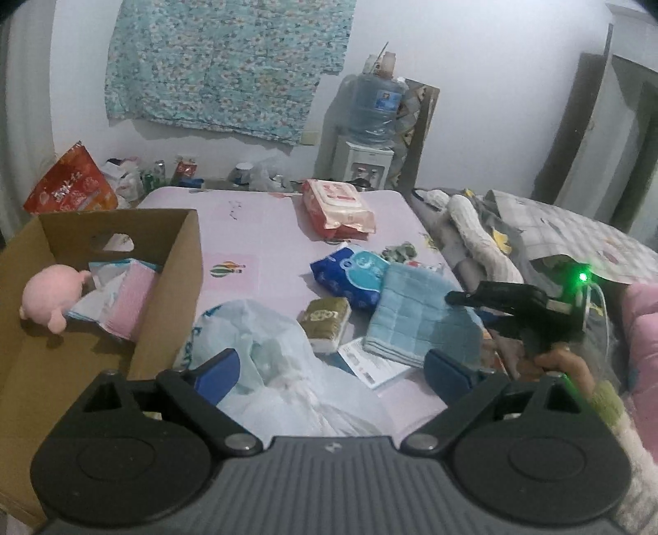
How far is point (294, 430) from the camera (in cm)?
17.2

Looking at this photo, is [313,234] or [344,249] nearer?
[344,249]

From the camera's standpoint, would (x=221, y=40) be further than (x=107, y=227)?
Yes

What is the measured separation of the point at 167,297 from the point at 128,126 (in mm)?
1761

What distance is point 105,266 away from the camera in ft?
1.075

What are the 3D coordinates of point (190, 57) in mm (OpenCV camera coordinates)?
(-743, -1176, 1178)

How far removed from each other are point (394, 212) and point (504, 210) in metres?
0.290

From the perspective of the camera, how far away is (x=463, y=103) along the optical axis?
64.25 inches

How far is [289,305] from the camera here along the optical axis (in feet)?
1.343

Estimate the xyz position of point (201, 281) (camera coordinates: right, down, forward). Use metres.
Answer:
(-0.177, 0.001, 0.394)

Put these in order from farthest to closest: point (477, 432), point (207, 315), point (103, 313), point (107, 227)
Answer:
point (107, 227), point (103, 313), point (207, 315), point (477, 432)

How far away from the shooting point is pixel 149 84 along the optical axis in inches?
47.05

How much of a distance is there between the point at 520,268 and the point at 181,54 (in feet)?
5.764

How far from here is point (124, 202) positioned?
130.5 cm

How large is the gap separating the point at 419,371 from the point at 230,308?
0.776ft

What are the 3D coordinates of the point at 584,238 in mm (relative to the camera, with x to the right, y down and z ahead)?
(679, -115, 614)

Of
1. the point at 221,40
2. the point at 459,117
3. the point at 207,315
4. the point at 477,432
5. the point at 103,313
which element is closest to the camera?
the point at 477,432

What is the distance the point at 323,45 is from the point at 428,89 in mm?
633

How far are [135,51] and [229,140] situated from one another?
825 mm

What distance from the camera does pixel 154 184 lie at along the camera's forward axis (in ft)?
4.769

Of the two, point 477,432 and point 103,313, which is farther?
point 103,313

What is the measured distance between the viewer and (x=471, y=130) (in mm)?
1766

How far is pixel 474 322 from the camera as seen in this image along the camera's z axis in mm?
357
